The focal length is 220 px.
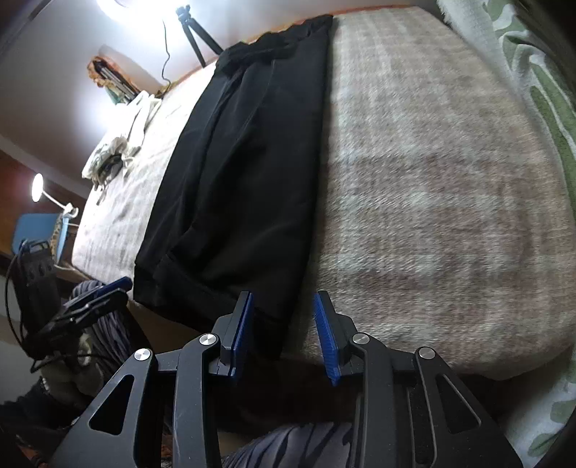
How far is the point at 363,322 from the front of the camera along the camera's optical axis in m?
0.112

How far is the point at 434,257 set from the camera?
103mm

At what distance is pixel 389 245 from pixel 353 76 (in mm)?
183

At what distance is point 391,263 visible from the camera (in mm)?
115

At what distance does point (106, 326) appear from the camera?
0.965ft

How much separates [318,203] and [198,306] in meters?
0.114

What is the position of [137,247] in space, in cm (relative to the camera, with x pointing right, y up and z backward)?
(-19.2, -1.6, -23.7)

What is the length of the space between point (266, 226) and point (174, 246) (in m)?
0.086

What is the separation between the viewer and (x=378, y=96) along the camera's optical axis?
160 mm

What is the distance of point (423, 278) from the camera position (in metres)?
0.103

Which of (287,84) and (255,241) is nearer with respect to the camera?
(255,241)

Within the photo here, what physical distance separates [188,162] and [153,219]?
0.261 feet

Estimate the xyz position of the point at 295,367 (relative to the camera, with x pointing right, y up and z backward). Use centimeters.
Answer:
(0.5, -8.2, -11.9)

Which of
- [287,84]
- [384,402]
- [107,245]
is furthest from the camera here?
[107,245]

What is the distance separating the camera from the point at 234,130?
0.212m

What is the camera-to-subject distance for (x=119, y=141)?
372mm

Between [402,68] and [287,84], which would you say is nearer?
[402,68]
